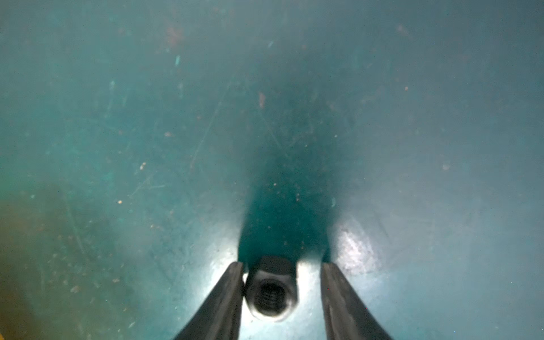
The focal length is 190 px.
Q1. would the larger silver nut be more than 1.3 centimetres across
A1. yes

